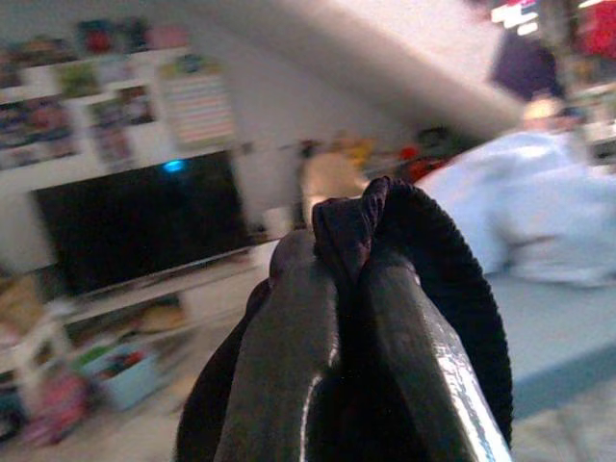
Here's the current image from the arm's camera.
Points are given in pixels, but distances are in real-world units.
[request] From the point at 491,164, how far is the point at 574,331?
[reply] About 0.213 meters.
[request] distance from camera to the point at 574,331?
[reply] About 0.350 meters.
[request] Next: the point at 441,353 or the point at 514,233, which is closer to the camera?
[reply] The point at 441,353.
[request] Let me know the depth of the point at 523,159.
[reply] About 0.455 meters.
